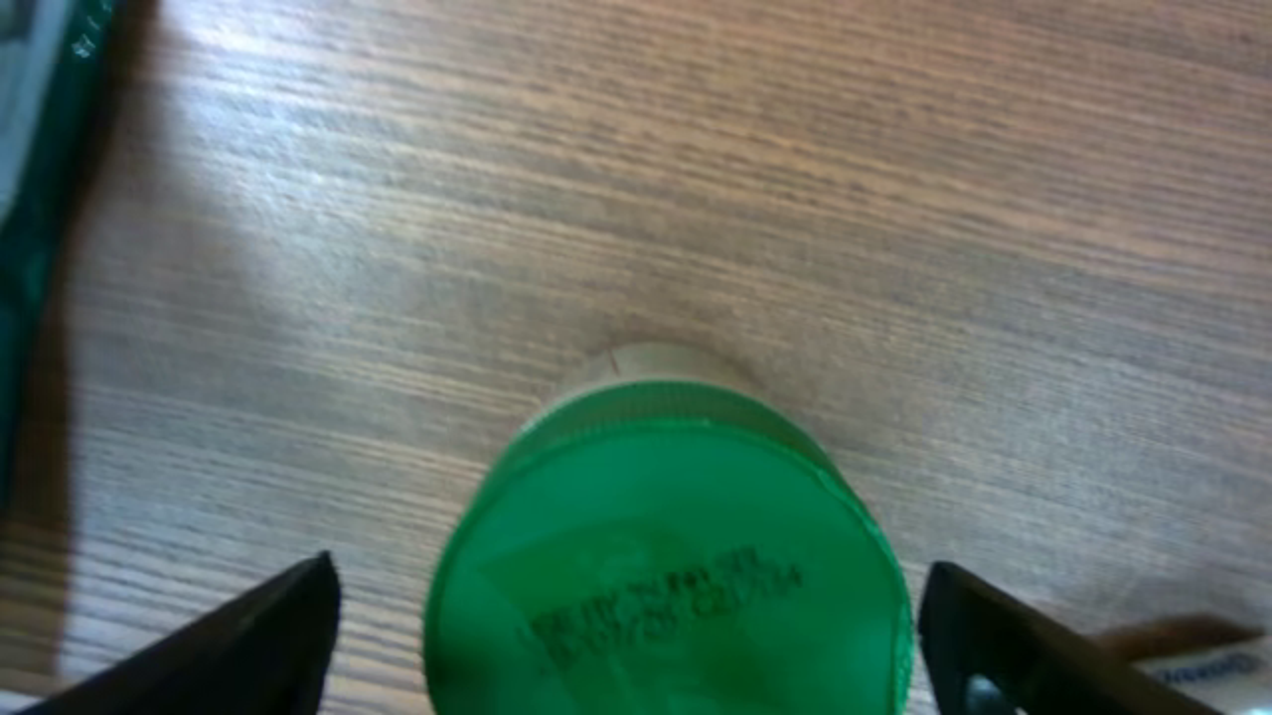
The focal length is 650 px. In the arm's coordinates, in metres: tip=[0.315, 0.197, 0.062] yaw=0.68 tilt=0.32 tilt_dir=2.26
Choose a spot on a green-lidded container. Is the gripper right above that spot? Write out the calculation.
Green-lidded container: at (666, 519)
Spot straight below the gripper: (628, 592)
Error right in the picture ≈ 0.005 m
Error up in the picture ≈ 0.015 m
Picture right, in the arm's axes = (cos(yaw), sin(yaw)) = (cos(0.68), sin(0.68)) = (0.778, 0.629)
Picture up, in the arm's axes = (-sin(yaw), cos(yaw)) = (-0.629, 0.778)
Move = error right * picture right + error up * picture up = 0.005 * (0.778, 0.629) + 0.015 * (-0.629, 0.778) = (-0.006, 0.015) m
Target = tip + move = (0.315, 0.197) + (-0.006, 0.015) = (0.309, 0.212) m
Length of the move = sqrt((-0.006)^2 + 0.015^2) = 0.016 m
Lined up (within 0.02 m)? 0.016 < 0.02, so yes
